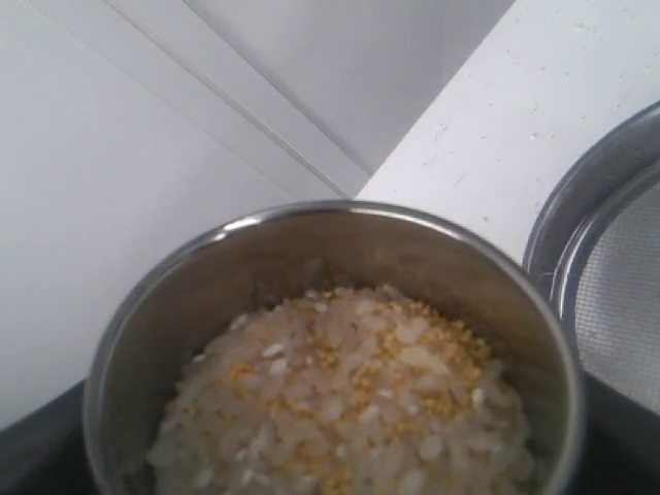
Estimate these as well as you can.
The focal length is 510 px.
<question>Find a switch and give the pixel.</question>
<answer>I don't see a switch.</answer>
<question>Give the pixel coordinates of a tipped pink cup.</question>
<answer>I don't see the tipped pink cup anywhere in the frame.</answer>
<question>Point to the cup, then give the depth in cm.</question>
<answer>(309, 249), 10.4 cm</answer>
